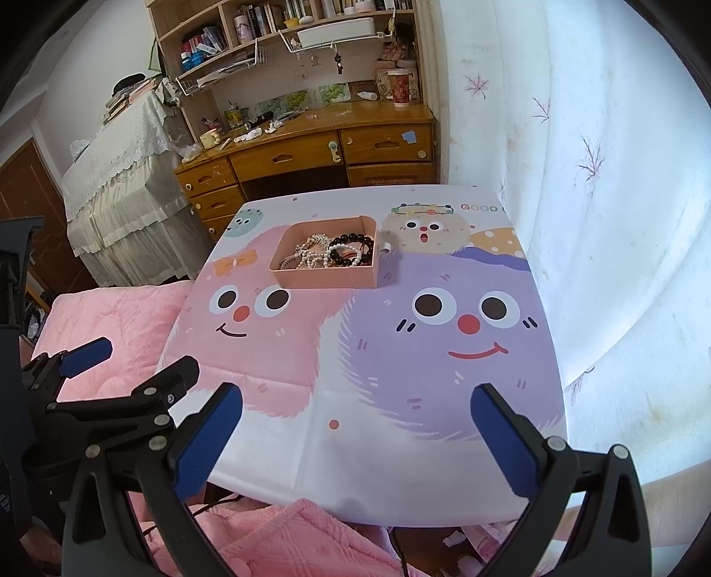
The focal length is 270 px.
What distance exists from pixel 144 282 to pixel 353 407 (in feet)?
6.11

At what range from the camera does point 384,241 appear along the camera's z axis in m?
0.49

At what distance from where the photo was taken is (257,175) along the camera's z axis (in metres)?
1.02

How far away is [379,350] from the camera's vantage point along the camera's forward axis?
14.31 inches

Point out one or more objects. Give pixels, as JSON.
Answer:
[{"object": "pale curtain", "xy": [599, 177]}, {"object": "wooden bookshelf", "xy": [265, 39]}]

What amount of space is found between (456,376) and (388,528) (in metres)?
0.21

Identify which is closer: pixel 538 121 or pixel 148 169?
pixel 538 121

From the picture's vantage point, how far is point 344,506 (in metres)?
0.25

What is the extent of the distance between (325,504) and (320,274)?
32.4 cm

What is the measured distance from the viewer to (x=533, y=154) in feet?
1.05

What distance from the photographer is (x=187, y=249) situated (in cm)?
128.2

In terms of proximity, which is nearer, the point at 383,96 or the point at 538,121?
the point at 538,121

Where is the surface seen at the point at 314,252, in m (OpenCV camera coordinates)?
(-0.079, -0.100, 0.501)

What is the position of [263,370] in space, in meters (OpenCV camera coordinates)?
(-0.135, 0.094, 0.372)

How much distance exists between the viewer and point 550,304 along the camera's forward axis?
0.33m

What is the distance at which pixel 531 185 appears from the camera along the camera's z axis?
0.35 m

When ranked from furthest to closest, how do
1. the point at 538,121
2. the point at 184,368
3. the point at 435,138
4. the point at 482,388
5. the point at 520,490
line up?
the point at 435,138 → the point at 538,121 → the point at 184,368 → the point at 482,388 → the point at 520,490

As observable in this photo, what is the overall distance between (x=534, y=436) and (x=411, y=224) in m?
0.49
